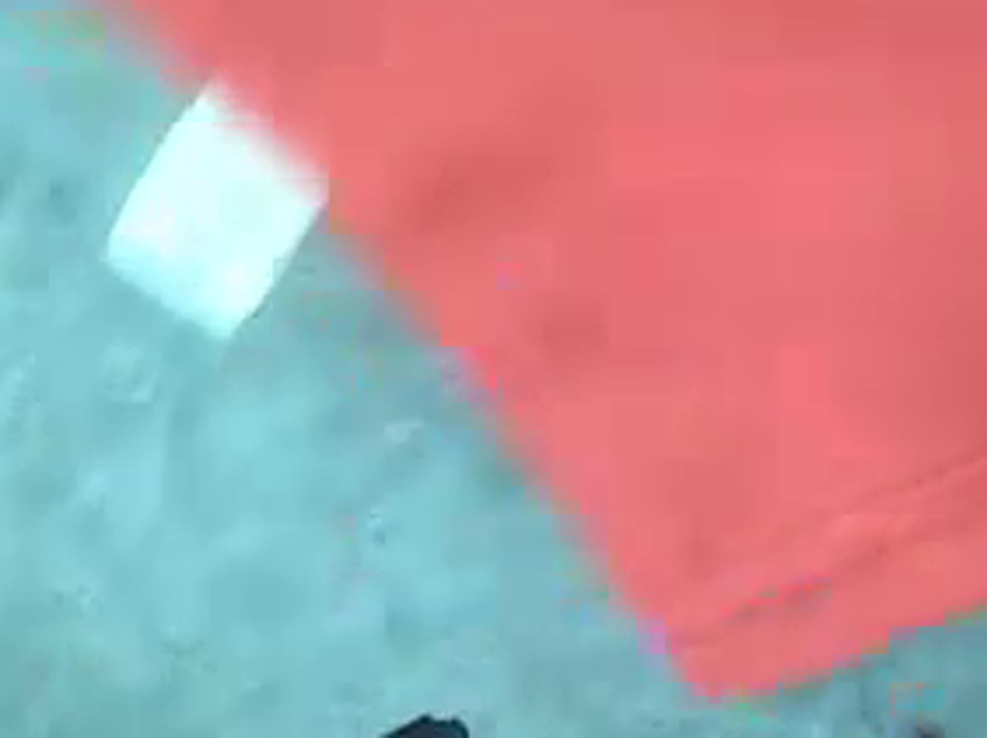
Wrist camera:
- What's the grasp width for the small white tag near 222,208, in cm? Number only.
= 1.7
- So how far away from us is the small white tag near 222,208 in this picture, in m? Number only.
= 0.170
